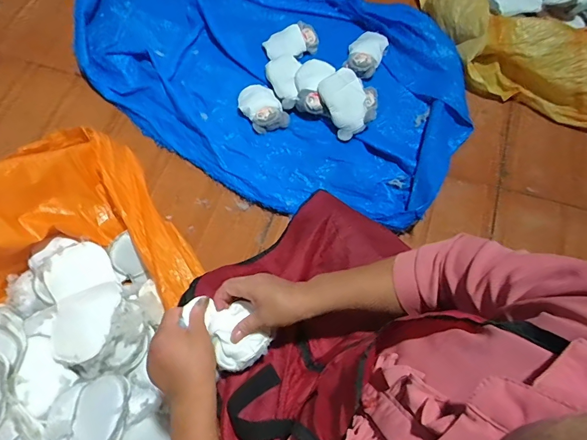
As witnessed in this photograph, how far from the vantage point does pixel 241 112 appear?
1194mm

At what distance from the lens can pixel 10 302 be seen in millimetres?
921

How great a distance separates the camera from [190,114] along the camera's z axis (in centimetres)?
117.8

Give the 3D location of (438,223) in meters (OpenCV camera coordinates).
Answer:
(0.410, 0.009, 1.067)

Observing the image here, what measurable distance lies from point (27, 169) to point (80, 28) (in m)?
0.71

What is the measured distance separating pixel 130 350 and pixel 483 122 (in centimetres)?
119.4

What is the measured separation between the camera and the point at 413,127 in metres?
1.20

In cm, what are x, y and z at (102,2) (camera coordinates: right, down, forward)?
(-71.2, -81.1, 140.4)

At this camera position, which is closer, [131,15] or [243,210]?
[243,210]

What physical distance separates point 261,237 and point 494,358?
2.769ft

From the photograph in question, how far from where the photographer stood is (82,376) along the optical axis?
2.656 ft

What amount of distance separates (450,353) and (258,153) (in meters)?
0.96

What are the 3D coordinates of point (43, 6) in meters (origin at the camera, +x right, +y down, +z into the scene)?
(-0.939, -0.804, 1.414)

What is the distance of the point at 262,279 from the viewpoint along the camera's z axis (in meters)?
0.51

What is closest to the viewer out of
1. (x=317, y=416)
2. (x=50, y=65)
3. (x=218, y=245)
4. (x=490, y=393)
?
(x=490, y=393)

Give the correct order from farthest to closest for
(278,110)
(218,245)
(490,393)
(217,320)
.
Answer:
(278,110) → (218,245) → (217,320) → (490,393)

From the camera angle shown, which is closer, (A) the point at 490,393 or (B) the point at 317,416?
(A) the point at 490,393

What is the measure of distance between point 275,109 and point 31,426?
0.98 metres

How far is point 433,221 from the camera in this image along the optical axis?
1.07 meters

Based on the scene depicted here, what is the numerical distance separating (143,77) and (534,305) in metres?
1.28

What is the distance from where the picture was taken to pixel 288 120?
1190 millimetres

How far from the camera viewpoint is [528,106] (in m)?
1.26

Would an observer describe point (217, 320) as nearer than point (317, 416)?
No
